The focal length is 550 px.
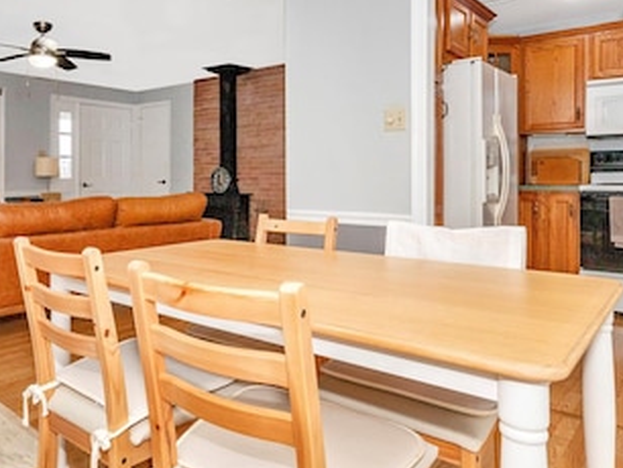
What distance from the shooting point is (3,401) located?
2.40 m

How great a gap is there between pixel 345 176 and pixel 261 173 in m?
4.05

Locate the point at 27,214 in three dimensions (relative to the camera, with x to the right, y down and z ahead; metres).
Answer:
(-1.73, -0.11, 3.07)

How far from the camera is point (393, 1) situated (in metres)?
2.92

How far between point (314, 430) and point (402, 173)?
7.36 ft

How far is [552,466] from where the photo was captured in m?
2.31

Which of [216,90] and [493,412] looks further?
[216,90]

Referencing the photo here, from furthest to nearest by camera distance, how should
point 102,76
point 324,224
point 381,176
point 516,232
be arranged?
point 102,76 > point 381,176 > point 324,224 > point 516,232

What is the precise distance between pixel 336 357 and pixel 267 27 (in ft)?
14.2

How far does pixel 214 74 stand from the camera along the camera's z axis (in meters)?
7.24

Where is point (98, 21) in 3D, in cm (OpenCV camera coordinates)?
(-193, -193, 449)

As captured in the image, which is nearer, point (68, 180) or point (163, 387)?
point (163, 387)

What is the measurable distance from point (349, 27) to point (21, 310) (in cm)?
267

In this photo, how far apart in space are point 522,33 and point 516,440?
4922mm

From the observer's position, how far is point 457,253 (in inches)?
78.7

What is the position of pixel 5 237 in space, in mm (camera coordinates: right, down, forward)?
(-1853, 26, 3048)

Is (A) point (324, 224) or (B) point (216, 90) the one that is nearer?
(A) point (324, 224)

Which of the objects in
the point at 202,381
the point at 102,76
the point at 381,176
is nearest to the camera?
the point at 202,381

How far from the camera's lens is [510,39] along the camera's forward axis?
4.94m

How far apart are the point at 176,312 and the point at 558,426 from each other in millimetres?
2140

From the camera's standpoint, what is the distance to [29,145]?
677cm

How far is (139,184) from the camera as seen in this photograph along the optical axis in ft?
27.7

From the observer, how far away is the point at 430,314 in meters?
1.21
